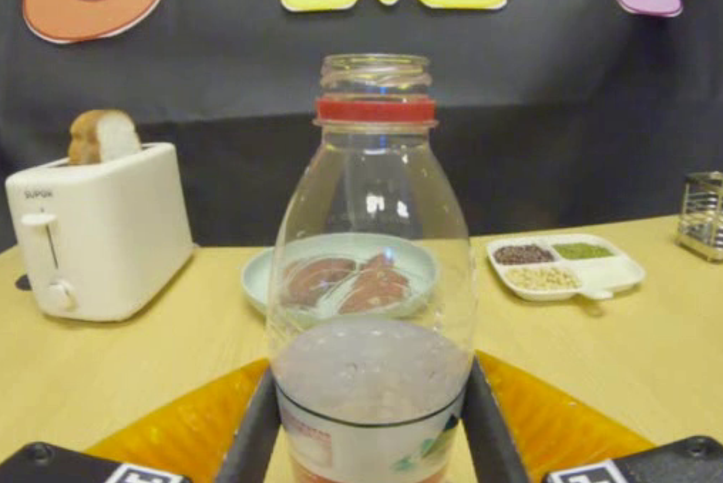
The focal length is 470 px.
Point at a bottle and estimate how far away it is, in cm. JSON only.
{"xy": [370, 299], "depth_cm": 10.0}
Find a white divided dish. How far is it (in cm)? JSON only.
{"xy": [604, 275], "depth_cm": 42.7}
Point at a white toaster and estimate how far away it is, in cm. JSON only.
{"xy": [98, 211], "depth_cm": 35.2}
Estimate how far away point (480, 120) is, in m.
0.659
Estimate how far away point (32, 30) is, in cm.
57.9
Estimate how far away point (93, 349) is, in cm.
32.7
